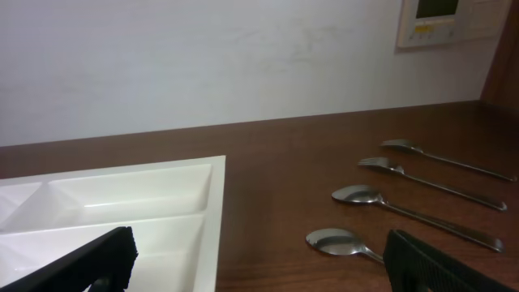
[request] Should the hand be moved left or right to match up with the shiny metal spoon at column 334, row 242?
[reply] right
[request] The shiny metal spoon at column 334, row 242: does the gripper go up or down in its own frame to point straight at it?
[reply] down
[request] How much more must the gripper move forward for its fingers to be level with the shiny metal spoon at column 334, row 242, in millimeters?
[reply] 161
